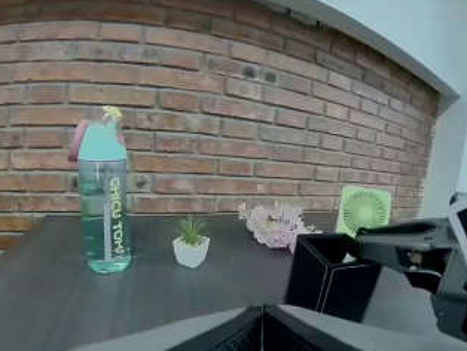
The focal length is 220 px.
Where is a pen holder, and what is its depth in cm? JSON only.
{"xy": [326, 284], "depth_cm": 24.8}
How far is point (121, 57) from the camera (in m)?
0.481
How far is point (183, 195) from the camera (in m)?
0.652
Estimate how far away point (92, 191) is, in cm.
29.9
